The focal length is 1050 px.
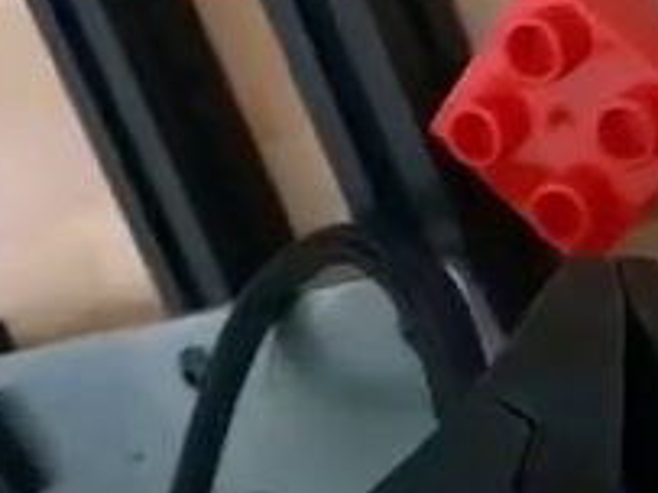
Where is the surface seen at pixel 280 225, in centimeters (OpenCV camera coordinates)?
(-0.8, -0.4, 19.9)

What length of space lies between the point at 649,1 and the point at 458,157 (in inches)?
1.45

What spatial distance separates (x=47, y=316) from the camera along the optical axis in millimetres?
272

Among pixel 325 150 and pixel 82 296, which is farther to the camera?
pixel 82 296

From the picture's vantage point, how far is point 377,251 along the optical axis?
0.521 feet

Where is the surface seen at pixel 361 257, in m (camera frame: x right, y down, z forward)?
(0.005, 0.001, 0.160)

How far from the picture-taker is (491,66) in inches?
5.58

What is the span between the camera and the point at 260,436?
0.629 ft

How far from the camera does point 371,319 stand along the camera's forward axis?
16.6 centimetres

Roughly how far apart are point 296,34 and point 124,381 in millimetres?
84

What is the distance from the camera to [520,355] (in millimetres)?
80

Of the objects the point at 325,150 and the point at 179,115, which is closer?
the point at 325,150

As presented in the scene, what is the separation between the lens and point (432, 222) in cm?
16.0

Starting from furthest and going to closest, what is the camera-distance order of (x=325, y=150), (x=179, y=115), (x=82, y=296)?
(x=82, y=296) > (x=179, y=115) > (x=325, y=150)

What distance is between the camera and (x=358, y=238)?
0.530 ft

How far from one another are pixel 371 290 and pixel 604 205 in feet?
0.135

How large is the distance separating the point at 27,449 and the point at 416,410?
0.374 ft

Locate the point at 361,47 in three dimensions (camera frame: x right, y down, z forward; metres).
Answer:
(0.005, -0.030, 0.157)

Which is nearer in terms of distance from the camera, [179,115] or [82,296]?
[179,115]

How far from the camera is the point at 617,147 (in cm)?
13.5

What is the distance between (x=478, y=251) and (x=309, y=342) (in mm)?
34

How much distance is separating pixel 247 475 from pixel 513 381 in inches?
5.05

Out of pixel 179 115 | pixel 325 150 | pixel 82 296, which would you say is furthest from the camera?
pixel 82 296
